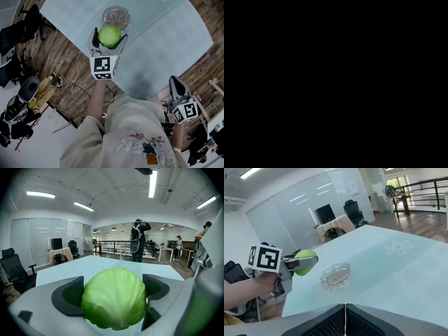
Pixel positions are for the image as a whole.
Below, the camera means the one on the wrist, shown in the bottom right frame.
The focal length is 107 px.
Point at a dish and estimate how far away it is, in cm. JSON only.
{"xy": [335, 274], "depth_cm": 51.2}
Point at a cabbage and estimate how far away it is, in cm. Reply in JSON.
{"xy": [304, 270], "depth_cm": 33.1}
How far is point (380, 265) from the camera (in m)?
0.465
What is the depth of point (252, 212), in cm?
286.9
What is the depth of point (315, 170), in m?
3.083
